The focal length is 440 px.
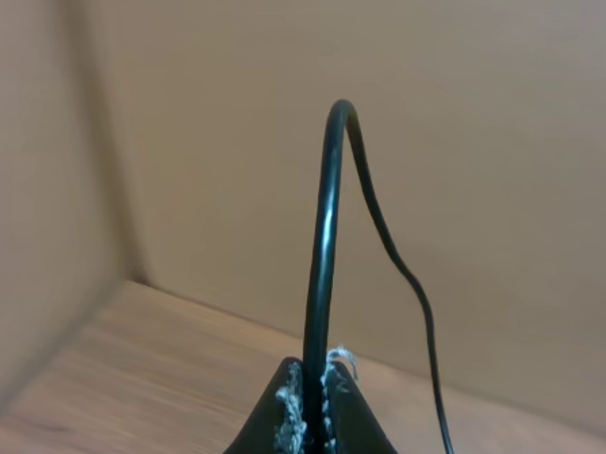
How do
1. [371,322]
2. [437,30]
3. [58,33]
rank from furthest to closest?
[371,322] → [58,33] → [437,30]

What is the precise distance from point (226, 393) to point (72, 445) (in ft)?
0.676

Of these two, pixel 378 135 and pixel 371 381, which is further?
pixel 371 381

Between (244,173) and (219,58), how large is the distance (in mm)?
146

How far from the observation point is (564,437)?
1.970 feet

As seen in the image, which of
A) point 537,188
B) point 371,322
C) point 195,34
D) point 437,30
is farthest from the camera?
point 371,322

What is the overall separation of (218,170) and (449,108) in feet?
1.017

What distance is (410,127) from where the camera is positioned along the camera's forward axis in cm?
45.8

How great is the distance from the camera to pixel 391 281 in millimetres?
584

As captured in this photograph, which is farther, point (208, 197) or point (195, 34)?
point (208, 197)

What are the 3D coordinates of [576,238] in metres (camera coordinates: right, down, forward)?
(0.291, 0.012, 0.452)

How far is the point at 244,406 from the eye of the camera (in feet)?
2.079

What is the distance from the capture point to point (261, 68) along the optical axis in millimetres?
488

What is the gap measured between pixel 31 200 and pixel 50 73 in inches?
6.28

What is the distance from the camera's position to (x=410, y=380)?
668 mm

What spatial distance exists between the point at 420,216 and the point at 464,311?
0.152m

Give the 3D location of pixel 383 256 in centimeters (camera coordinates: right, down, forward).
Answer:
(10.5, 3.8, 56.6)

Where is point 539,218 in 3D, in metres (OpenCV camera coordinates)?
(0.252, -0.009, 0.457)

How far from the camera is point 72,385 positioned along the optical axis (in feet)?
2.142

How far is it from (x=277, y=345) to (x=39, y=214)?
1.281 feet

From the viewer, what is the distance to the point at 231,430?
60.5cm

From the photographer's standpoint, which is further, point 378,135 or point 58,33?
point 58,33

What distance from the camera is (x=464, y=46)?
395mm
